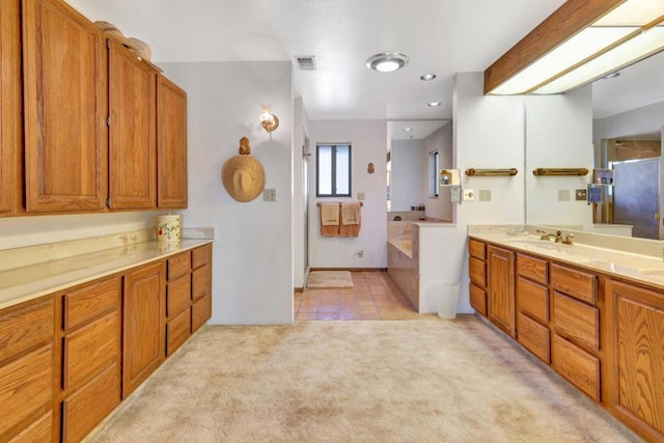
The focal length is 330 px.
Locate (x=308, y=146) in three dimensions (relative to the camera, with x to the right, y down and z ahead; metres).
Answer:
(-0.36, -1.16, 5.12)

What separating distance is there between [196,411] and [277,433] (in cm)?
49

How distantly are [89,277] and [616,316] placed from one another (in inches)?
94.5

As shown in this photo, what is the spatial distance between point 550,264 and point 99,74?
9.16ft

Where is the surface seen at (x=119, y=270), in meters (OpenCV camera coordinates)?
(-1.07, 0.25, 1.66)

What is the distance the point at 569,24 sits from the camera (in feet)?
6.90

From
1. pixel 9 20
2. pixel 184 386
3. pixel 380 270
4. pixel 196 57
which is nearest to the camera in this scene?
pixel 9 20

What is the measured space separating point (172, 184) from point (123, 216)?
1.38 ft

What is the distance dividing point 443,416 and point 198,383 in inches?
56.8

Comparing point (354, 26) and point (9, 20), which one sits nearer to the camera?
point (9, 20)

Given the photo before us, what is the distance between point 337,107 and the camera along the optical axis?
14.4ft

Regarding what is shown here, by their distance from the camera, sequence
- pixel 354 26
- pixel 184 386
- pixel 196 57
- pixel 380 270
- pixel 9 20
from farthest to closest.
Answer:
pixel 380 270 → pixel 196 57 → pixel 354 26 → pixel 184 386 → pixel 9 20

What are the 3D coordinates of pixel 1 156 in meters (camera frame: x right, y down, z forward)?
(-1.26, -0.25, 1.26)

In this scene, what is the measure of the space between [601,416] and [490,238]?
150 centimetres

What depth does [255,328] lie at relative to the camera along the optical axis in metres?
2.92

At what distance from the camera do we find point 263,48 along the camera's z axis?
2.69 metres

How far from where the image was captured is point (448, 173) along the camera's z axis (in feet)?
10.4

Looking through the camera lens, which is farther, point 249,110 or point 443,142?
point 443,142

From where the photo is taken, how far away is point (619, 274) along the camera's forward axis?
1.50 m

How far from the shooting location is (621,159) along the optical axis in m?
2.30

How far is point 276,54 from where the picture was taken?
280cm

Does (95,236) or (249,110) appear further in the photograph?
(249,110)

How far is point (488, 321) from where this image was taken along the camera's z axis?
295cm
